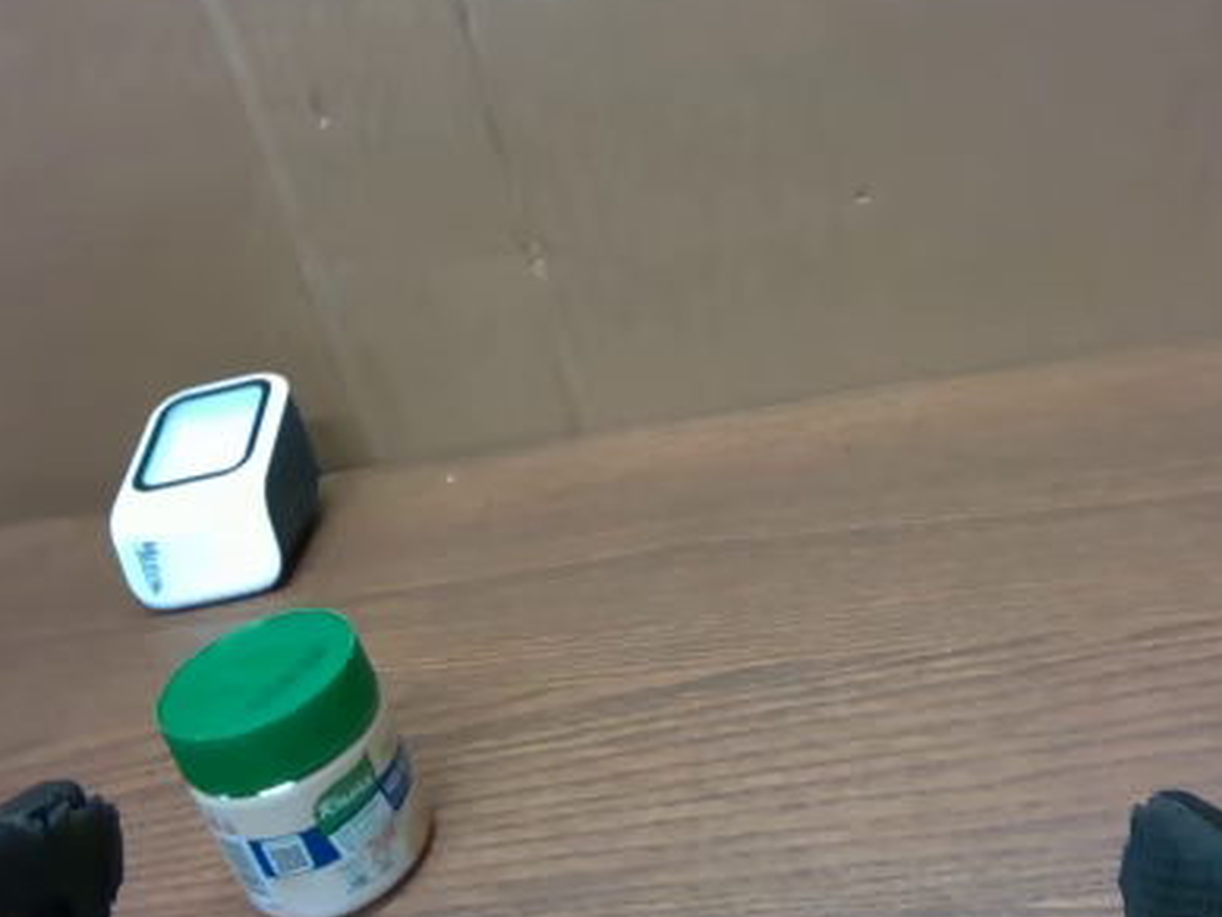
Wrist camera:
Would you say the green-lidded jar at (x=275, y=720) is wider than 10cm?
Nope
